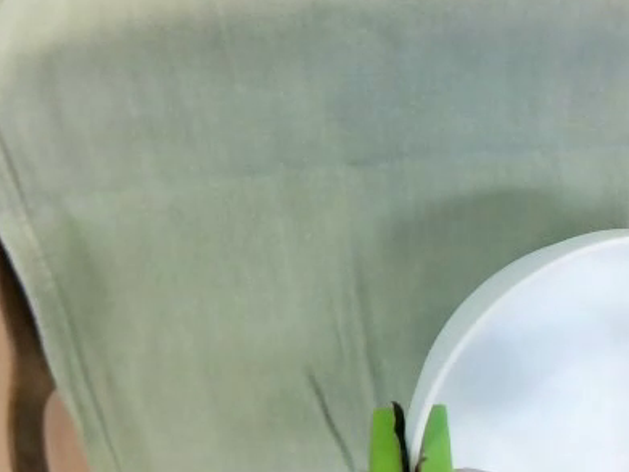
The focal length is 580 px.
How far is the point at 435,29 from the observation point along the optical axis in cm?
15.6

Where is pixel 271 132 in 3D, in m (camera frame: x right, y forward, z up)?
(-0.013, 0.164, 0.029)

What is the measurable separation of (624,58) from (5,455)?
25.2cm

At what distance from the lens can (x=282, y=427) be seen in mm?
187

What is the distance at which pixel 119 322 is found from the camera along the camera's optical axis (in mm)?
172

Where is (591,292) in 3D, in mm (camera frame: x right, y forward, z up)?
(76, 149, -16)

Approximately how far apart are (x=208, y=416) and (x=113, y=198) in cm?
7.6

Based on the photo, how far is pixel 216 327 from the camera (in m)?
0.18

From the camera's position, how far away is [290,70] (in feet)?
0.52

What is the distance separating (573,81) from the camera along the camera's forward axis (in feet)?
0.54

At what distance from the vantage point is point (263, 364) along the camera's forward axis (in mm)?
181

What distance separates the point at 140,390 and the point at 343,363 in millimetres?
66

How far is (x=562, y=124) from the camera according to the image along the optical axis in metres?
0.17

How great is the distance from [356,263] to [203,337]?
5.2 cm

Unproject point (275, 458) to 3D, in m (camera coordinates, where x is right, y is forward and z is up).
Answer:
(-0.014, 0.189, -0.076)

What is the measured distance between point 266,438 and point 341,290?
5.8 cm

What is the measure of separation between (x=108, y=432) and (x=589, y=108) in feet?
0.63

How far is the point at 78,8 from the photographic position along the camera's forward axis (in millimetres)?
151
